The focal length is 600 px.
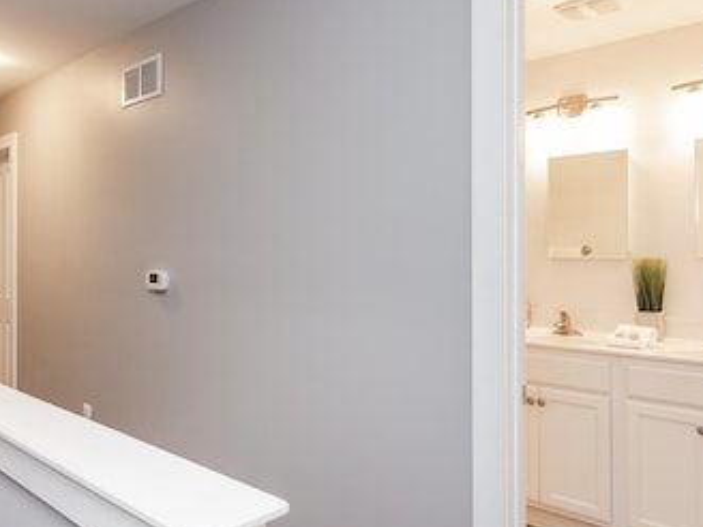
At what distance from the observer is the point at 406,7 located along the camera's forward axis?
1853mm

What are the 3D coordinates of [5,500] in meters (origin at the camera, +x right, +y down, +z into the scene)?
(-0.76, 0.52, 1.23)

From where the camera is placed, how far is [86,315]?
322cm

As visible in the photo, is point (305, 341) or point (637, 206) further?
point (637, 206)

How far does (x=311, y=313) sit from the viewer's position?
6.95 feet

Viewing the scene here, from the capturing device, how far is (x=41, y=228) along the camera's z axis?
357 centimetres

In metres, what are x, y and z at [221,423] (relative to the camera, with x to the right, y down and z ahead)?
(-0.55, 0.67, 2.47)

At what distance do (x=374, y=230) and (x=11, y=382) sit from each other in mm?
3262

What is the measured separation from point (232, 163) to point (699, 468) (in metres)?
2.22

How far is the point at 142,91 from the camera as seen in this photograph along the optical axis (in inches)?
112

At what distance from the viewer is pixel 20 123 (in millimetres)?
3775

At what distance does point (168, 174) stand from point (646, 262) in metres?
2.33

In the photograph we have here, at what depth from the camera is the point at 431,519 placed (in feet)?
5.90

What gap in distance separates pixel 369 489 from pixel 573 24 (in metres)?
2.32

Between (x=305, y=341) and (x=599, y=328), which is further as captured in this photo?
(x=599, y=328)

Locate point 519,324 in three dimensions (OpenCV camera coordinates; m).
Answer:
(0.44, 0.16, 1.66)

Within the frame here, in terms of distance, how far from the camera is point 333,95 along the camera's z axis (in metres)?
2.04

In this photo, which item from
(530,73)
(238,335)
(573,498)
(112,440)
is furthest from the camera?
(530,73)

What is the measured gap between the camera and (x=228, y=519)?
2.79 ft

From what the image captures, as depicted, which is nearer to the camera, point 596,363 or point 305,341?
point 305,341

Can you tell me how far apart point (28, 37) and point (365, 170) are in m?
2.13

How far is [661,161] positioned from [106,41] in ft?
9.43

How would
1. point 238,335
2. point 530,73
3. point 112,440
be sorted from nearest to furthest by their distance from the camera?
point 112,440
point 238,335
point 530,73
